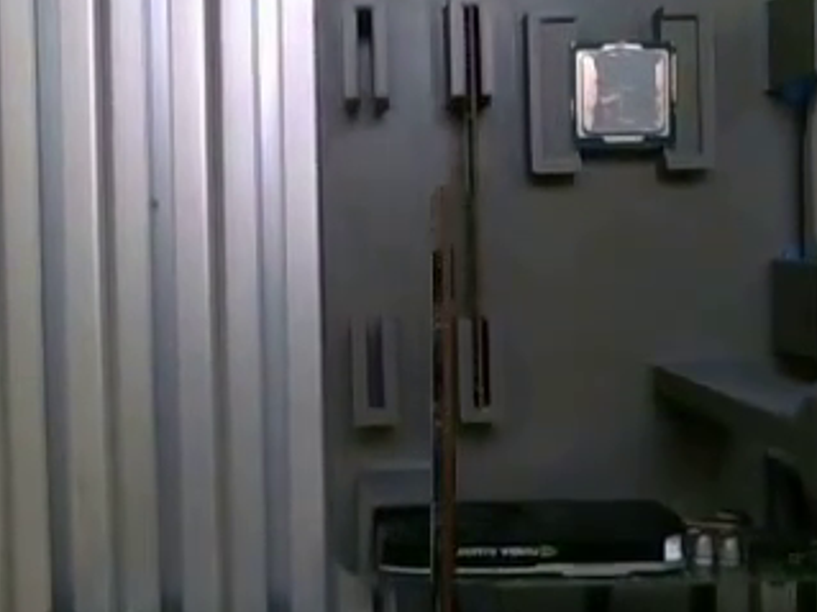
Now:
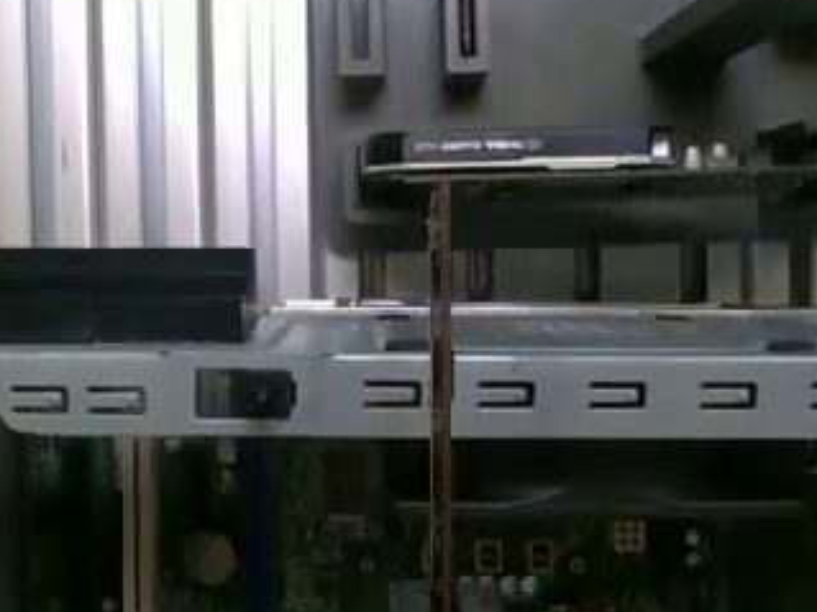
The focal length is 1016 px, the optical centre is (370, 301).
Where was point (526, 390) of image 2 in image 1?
out of view
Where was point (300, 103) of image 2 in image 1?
[314, 428]
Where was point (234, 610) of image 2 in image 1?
out of view
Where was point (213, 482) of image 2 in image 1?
out of view
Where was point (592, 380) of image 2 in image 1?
out of view
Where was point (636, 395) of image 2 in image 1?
out of view
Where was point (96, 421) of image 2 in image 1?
out of view
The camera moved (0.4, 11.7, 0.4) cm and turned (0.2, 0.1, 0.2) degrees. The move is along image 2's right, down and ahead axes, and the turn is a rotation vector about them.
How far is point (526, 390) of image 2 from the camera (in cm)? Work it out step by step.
Same point in image 1: out of view, so can't triangulate
Estimated depth ≈ 19.8 cm
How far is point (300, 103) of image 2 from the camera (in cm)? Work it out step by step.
Same point in image 1: (314, 428)
Lens distortion: small
With the camera's turn undone = (314, 428) rotated by (-0.2, -0.1, -0.2) degrees = (313, 432)
Disparity in y = 432 − 103 = 329 px
Pixels from centre = 432 − 301 = 131 px
Depth = (focal length × move down − pixels from centre × move ahead) / disparity = (1016 × 11.7 − 131 × 0.4) / 329 = (11887.2 − 52.4) / 329 = 11834.8 / 329 = 36.0 cm
